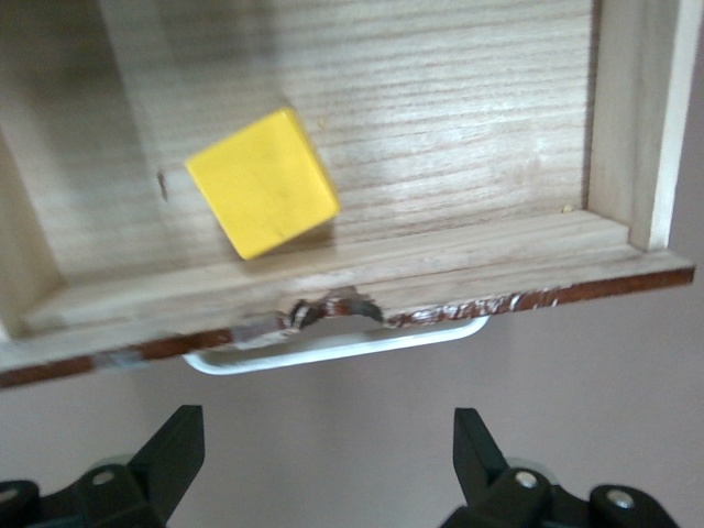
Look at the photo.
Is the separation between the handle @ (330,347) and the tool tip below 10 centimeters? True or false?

true

